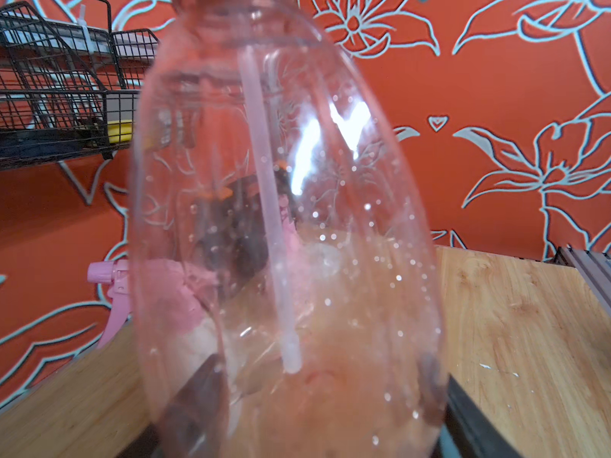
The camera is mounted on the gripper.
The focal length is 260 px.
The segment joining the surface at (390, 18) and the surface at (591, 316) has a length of 64 cm.
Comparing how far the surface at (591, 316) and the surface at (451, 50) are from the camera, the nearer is the surface at (591, 316).
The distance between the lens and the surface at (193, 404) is 8 cm.
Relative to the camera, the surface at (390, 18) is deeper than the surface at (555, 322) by 17 cm.
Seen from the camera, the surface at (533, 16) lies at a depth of 42 cm.
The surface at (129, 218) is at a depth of 47 cm.
